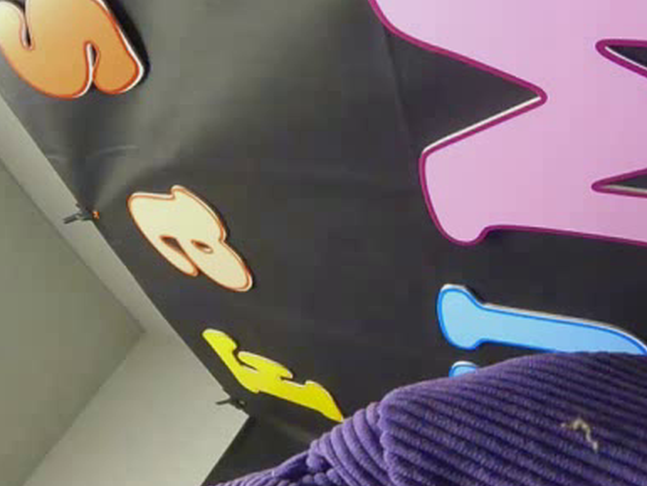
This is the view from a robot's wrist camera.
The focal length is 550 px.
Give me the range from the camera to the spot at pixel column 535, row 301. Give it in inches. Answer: Somewhere near 20.6 in.
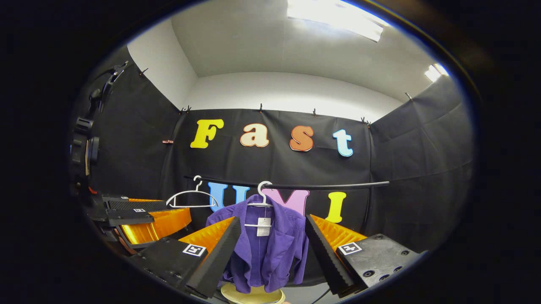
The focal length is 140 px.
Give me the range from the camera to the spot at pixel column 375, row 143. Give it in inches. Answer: Somewhere near 40.8 in.
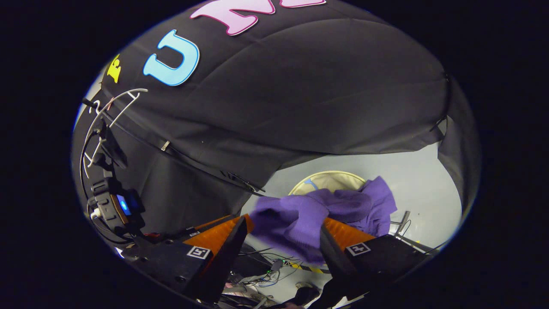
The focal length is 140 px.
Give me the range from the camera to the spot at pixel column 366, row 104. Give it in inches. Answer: Somewhere near 16.9 in.
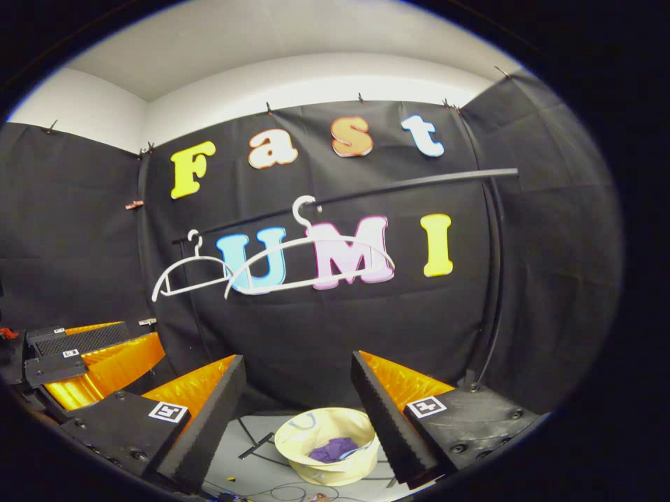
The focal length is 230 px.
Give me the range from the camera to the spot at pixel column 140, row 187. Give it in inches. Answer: Somewhere near 32.7 in.
